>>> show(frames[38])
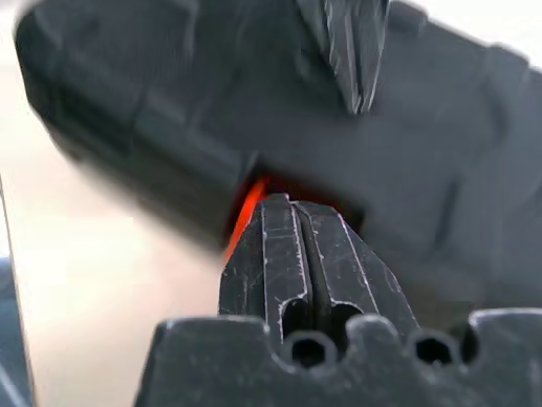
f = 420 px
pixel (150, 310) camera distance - 16.2cm
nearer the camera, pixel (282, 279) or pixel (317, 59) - pixel (282, 279)
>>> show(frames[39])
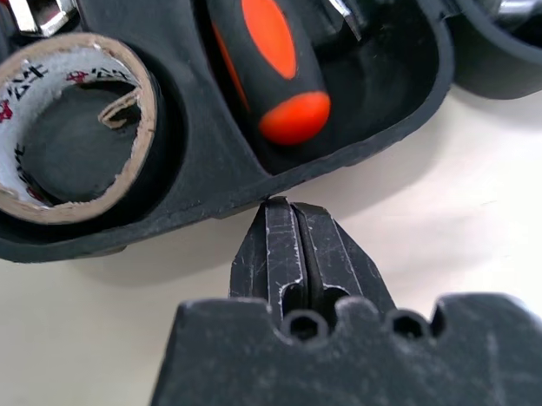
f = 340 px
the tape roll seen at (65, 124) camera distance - 12.0cm
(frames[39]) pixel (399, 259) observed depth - 11.8cm
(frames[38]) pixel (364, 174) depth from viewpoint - 12.5cm
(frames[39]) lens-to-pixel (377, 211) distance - 12.2cm
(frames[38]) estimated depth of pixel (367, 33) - 13.5cm
